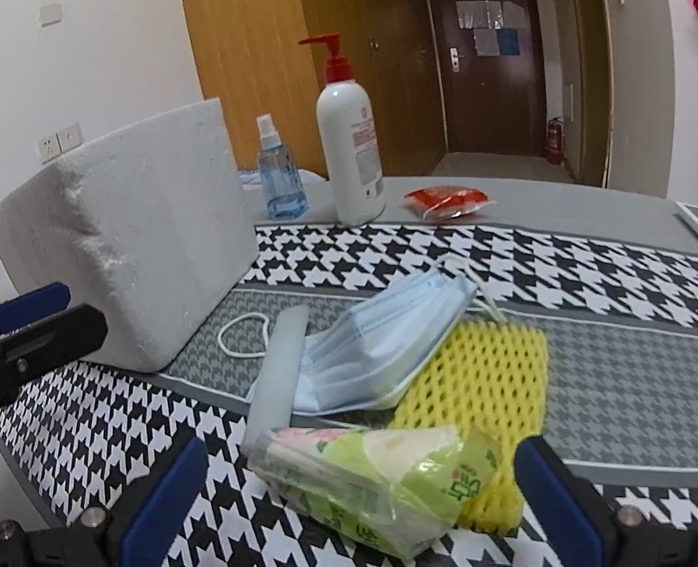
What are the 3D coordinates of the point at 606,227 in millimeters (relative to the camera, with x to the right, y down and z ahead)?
(254, -64, 301)

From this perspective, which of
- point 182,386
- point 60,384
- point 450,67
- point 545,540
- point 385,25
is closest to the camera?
point 545,540

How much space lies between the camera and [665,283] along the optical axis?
0.215 meters

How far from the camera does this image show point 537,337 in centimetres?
18.0

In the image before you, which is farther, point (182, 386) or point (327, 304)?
point (327, 304)

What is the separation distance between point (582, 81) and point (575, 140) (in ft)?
1.985

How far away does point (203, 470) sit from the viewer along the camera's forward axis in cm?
9.8

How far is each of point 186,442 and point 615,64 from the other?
206.6 centimetres

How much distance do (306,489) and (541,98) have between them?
151.91 inches

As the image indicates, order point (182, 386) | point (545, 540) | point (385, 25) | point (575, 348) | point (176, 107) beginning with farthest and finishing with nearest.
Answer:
point (385, 25) → point (176, 107) → point (182, 386) → point (575, 348) → point (545, 540)

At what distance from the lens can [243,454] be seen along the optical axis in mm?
165

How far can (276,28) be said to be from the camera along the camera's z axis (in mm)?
1199

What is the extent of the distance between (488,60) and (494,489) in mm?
3827

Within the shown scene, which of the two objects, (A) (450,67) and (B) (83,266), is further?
(A) (450,67)

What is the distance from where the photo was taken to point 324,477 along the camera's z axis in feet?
0.380

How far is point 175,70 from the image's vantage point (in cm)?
130.2

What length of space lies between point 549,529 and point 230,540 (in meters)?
0.128

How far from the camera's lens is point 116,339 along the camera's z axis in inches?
8.67

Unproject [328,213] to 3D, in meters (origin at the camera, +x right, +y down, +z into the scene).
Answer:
(-0.024, -0.082, 0.426)

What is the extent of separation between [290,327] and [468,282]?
4.30 inches

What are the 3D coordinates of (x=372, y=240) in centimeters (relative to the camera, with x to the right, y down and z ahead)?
(2.1, -4.1, 34.3)

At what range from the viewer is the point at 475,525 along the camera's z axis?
0.371 ft

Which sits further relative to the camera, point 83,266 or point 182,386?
point 182,386
